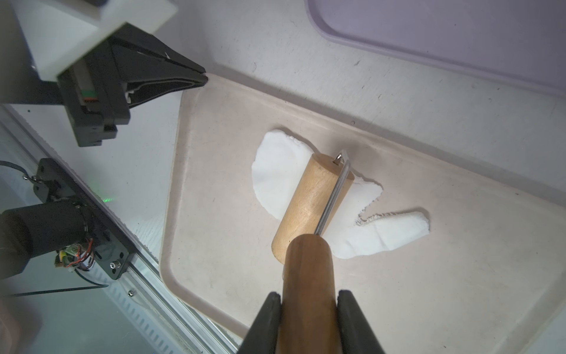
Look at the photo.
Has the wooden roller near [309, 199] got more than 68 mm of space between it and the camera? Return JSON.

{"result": true}

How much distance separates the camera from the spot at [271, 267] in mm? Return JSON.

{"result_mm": 238}

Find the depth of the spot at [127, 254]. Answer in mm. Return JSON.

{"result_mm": 293}

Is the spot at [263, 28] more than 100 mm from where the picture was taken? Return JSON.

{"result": true}

